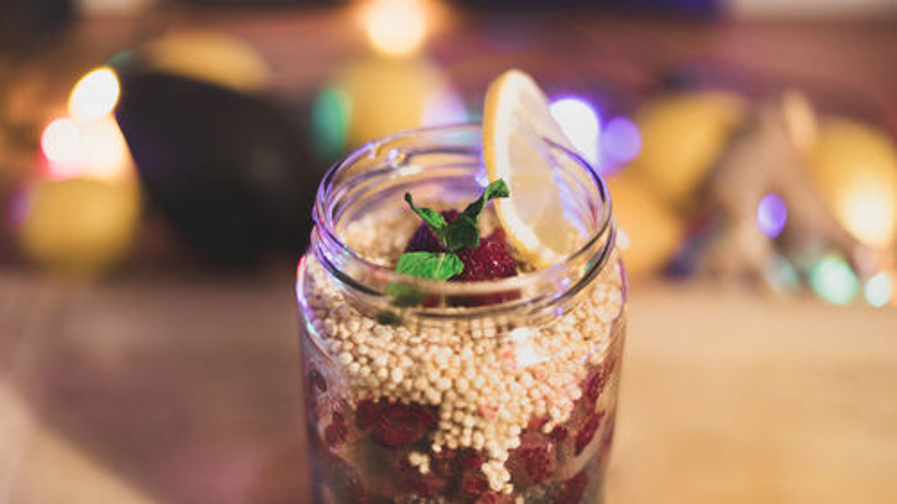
depth separation the yellow fruit @ (524, 167) to the dark blurred object @ (219, 164) (cm): 12.9
viewer distance to the dessert in jar (cm): 35.0
the blurred lemon @ (393, 97)/the mint sprig @ (449, 237) farther from lens: blurred lemon
distant one of the spot at (198, 373), the raspberry @ (402, 424): spot at (198, 373)
camera depth of the spot at (216, 269) (cm): 53.3
real distance the blurred lemon @ (393, 97) to the raspberry @ (402, 424) (cm): 24.3
the spot at (704, 194) camera depth (cm): 55.4
